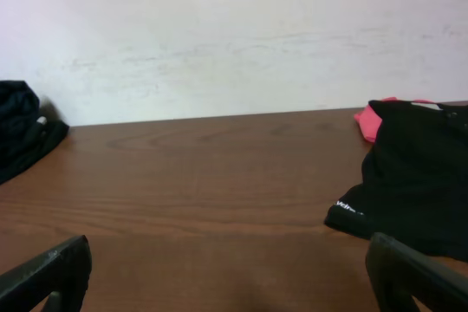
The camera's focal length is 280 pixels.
- fingertip-to-fabric near x=428, y=198 lateral offset: 23 cm right
- the fabric near x=428, y=198 approach-axis distance ahead of gripper: 20 cm
